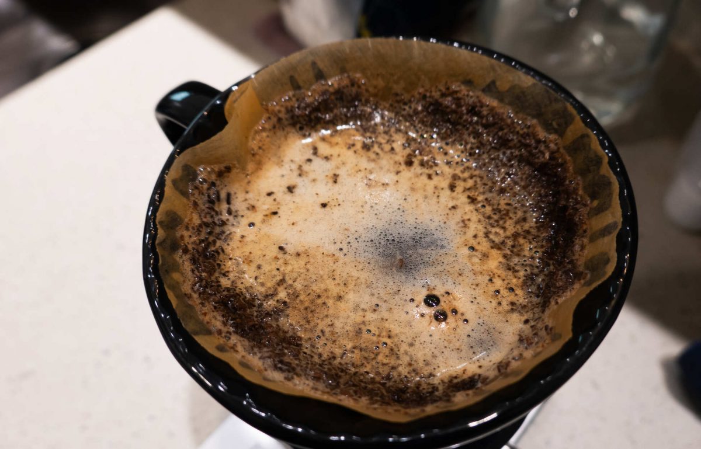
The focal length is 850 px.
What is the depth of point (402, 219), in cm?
20.6
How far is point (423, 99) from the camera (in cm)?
21.6
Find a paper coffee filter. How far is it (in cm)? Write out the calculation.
Pixel: (384, 80)
Endpoints: (167, 178), (608, 168)
Size in pixels = √((608 − 167)² + (178 − 168)²) = 441 px
Real size ≈ 10.4 cm
Distance = focal length × real size ÷ size in pixels = 850 × 10.4 ÷ 441 = 20.0 cm
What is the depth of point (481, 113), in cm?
21.1
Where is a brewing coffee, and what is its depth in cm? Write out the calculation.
Pixel: (386, 244)
Endpoints: (181, 263), (585, 224)
Size in pixels = √((585 − 181)² + (263 − 224)²) = 406 px
Real size ≈ 9.4 cm
Distance = focal length × real size ÷ size in pixels = 850 × 9.4 ÷ 406 = 19.7 cm
